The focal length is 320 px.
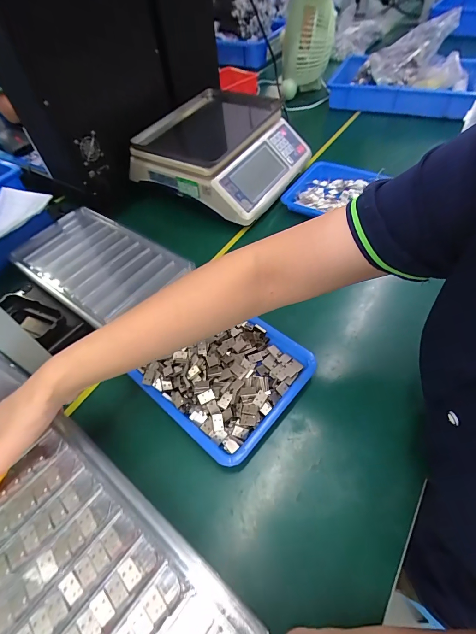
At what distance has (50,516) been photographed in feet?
0.894

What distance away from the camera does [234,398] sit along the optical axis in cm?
37.4

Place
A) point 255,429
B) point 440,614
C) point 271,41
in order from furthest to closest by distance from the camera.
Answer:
point 271,41 → point 440,614 → point 255,429

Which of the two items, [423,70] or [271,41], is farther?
[271,41]

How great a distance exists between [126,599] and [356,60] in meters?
1.190

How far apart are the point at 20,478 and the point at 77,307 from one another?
0.776ft

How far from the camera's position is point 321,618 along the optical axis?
0.912ft

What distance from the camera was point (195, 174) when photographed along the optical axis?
0.561m

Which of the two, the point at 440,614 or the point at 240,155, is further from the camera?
the point at 240,155

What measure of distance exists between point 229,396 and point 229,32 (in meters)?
1.251

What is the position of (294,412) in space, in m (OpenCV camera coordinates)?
(0.069, 0.117, 0.385)

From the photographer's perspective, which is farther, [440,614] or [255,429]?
[440,614]

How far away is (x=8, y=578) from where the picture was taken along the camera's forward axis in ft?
0.814

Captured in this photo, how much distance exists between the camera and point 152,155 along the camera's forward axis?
1.921 ft

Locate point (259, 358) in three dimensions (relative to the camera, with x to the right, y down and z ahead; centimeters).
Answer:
(2.9, 5.6, 42.3)

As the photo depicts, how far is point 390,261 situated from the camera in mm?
249

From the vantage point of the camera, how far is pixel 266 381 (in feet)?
1.320

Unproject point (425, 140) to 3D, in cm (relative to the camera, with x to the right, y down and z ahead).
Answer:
(47.0, -44.3, 79.1)

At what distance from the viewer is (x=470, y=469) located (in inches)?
9.10

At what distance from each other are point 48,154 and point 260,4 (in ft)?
3.161

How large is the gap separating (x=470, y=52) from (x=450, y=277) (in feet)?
4.282

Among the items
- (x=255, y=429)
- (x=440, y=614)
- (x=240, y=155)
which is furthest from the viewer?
(x=240, y=155)

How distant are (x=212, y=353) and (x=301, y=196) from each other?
0.393m
